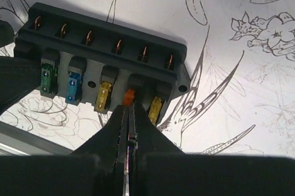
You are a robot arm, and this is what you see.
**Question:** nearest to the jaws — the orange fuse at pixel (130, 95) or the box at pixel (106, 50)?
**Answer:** Of the orange fuse at pixel (130, 95) and the box at pixel (106, 50), the fingers are closer to the orange fuse.

